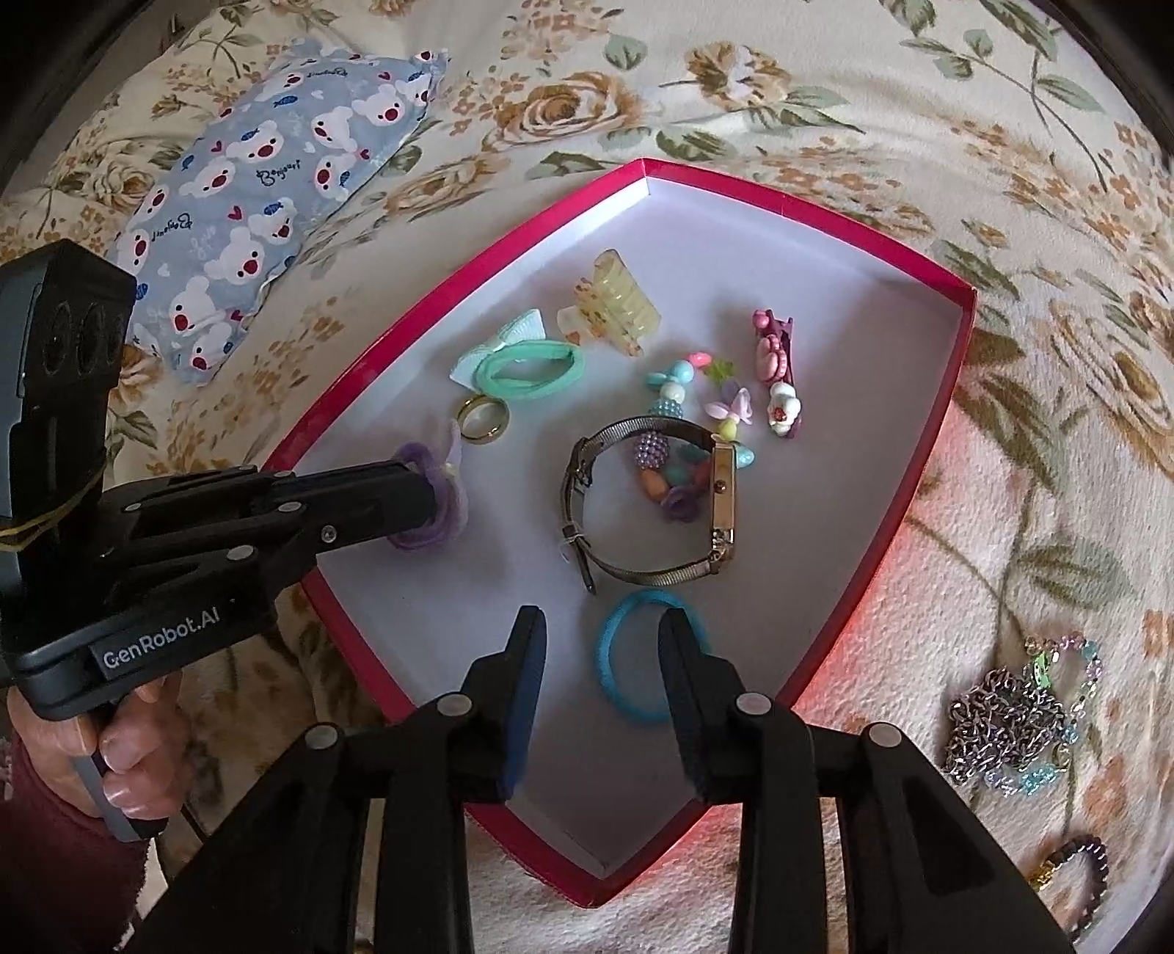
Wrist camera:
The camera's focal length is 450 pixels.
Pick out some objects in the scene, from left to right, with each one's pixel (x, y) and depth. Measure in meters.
- mint green hair tie: [489, 379]; 0.175 m
- yellow plastic hair claw: [611, 307]; 0.168 m
- blue hair tie: [634, 712]; 0.124 m
- colorful beaded bracelet: [679, 489]; 0.150 m
- pink hair clip: [773, 367]; 0.153 m
- red and white tray: [882, 329]; 0.166 m

